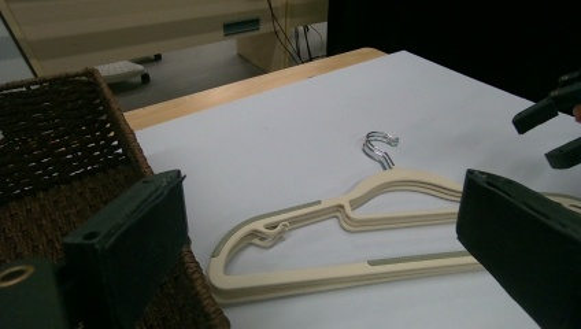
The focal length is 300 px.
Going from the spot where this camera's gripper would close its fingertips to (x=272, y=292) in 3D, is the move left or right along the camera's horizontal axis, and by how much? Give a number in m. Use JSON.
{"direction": "left", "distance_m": 0.026}

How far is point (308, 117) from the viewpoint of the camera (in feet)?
1.52

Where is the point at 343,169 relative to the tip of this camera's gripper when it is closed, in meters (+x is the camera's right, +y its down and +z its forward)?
(0.056, -0.001, 0.262)

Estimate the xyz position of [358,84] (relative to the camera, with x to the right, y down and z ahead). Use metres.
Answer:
(0.126, -0.150, 0.556)

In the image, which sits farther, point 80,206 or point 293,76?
point 293,76

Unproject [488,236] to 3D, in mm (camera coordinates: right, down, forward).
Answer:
(54, 20, 81)

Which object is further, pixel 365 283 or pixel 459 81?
pixel 459 81

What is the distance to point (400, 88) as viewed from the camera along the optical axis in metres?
0.55

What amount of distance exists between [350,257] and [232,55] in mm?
2135

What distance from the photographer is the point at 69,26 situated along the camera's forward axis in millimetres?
1145

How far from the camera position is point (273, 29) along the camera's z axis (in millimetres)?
1667

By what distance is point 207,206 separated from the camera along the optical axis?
32.1 cm

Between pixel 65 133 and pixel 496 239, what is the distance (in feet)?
1.23

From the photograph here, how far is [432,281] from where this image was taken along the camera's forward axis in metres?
0.27

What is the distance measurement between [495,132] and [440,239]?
10.01 inches

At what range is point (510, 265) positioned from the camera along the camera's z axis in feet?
0.24

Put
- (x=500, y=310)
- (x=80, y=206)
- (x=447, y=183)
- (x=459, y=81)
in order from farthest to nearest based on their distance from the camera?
(x=459, y=81) → (x=447, y=183) → (x=80, y=206) → (x=500, y=310)

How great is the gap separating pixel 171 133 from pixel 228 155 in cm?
9.7

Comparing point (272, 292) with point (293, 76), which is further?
point (293, 76)

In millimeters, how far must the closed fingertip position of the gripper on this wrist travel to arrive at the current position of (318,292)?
174

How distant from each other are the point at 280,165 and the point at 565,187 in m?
0.35

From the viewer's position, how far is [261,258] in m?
0.28

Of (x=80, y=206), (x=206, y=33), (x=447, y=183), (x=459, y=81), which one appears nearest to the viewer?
(x=80, y=206)

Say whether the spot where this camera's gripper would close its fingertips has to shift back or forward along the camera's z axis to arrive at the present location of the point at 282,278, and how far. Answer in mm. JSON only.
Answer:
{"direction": "forward", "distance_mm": 141}

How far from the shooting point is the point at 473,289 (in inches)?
10.27

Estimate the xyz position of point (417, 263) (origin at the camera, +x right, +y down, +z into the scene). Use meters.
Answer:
(0.116, 0.091, 0.273)

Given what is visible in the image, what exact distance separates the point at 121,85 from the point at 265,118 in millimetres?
1694
